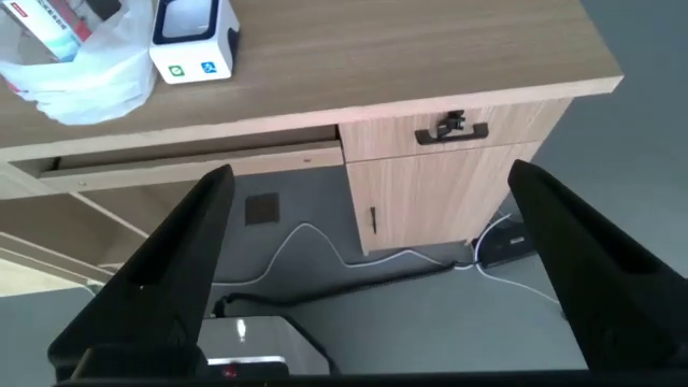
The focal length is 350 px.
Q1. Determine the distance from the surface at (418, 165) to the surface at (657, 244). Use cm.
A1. about 103.8 cm

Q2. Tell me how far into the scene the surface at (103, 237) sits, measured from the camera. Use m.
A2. about 1.066 m

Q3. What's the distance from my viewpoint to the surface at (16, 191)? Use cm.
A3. about 61.1 cm

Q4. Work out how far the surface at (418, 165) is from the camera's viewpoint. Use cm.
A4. about 61.6 cm

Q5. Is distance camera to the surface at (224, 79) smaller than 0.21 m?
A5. no

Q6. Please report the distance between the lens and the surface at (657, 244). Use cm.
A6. about 113.1 cm

